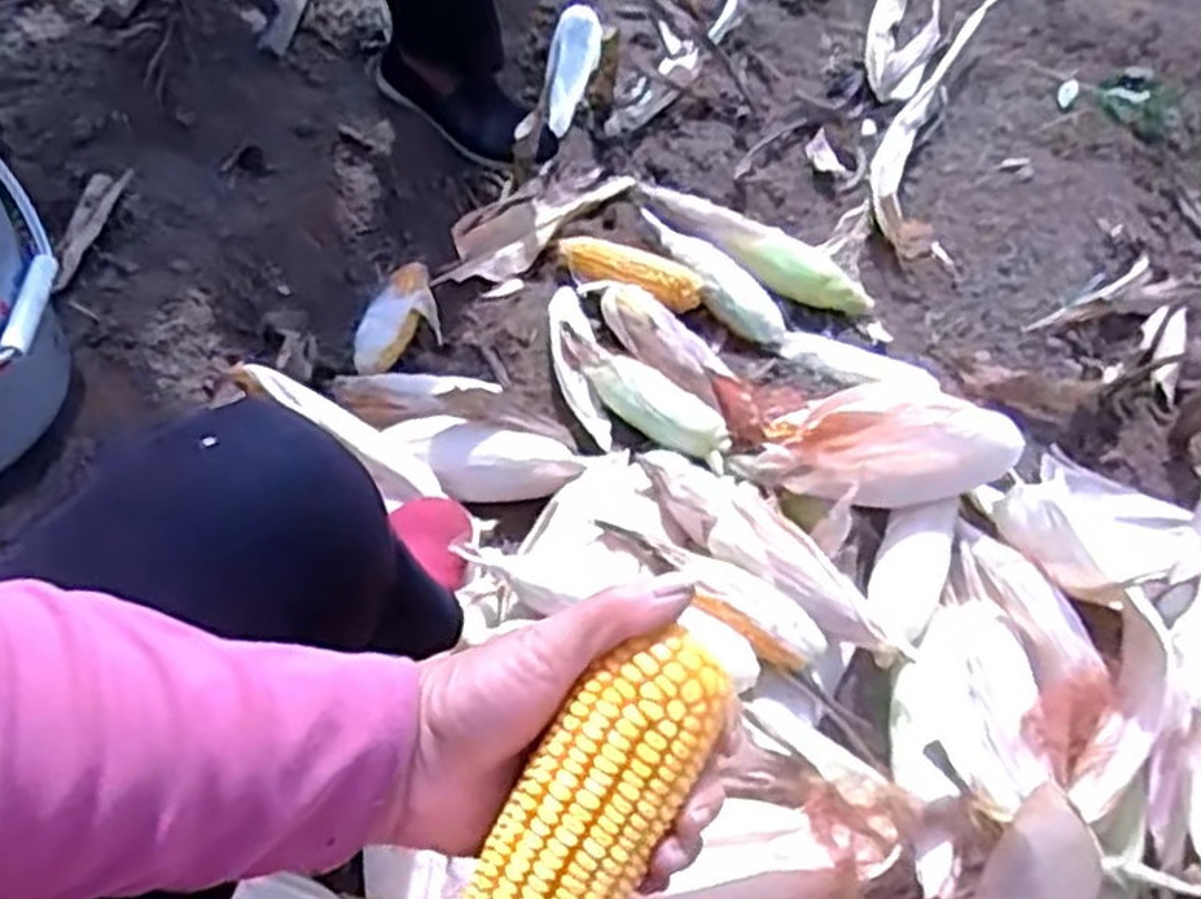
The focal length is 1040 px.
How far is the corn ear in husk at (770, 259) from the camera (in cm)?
114.3
